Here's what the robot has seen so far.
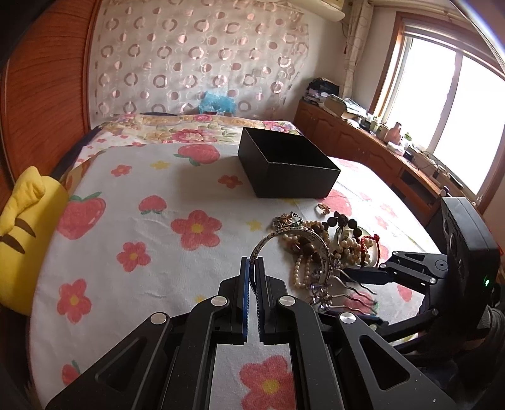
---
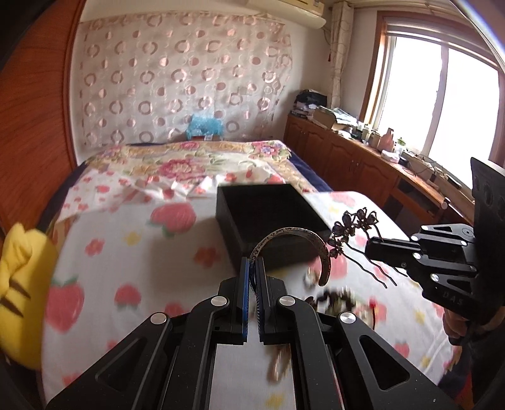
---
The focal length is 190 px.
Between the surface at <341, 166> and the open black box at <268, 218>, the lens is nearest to the open black box at <268, 218>.
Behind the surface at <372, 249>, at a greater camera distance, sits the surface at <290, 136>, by 200 cm.
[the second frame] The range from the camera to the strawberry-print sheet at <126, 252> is 22 cm.
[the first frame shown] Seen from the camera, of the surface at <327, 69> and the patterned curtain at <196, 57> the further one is the surface at <327, 69>.
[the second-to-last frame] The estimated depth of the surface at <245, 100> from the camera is 188 cm.
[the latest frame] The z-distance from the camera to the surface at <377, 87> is 137 cm.
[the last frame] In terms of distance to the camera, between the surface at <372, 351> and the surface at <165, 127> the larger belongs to the surface at <165, 127>.
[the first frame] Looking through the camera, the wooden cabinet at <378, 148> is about 121 cm away.
